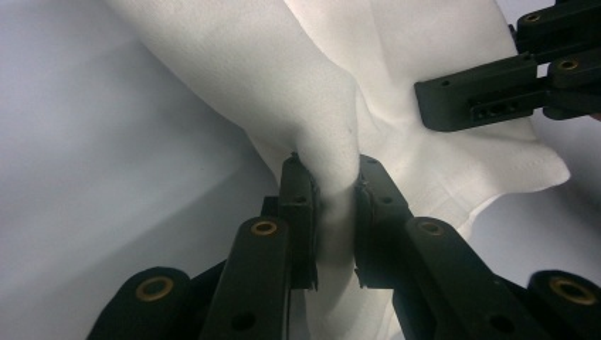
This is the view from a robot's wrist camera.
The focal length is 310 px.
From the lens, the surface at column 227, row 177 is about 0.126 m away.
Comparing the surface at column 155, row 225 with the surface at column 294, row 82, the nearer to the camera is the surface at column 294, row 82.
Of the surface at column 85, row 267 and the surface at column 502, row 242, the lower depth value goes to the surface at column 85, row 267.
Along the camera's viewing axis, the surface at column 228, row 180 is 0.125 m out.
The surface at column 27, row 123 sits 0.109 m from the camera.
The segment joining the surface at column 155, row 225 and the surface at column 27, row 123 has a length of 0.058 m.
